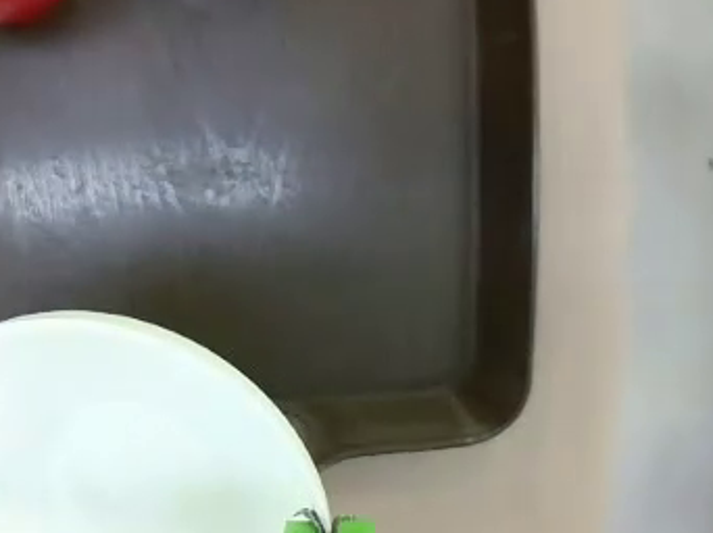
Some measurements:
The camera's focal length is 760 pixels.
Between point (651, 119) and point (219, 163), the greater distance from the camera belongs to point (651, 119).
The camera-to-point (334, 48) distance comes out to 12.7 inches.
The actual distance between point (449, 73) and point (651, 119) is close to 46.1 inches.
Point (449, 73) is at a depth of 13.2 inches.
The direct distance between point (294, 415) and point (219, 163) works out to 4.6 inches.
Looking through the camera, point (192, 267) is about 12.7 inches away.
